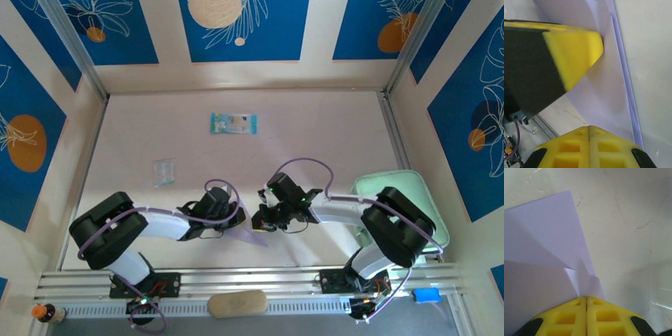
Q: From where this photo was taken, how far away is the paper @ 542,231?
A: About 7.0 centimetres.
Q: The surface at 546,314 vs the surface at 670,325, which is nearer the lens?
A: The surface at 546,314.
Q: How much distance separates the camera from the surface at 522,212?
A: About 6.2 centimetres.
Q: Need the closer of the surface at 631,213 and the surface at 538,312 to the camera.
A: The surface at 538,312.
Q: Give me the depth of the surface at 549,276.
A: About 7.5 centimetres.
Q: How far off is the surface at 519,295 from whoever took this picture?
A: About 6.5 centimetres.
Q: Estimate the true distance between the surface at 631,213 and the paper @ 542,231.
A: About 8.9 centimetres.
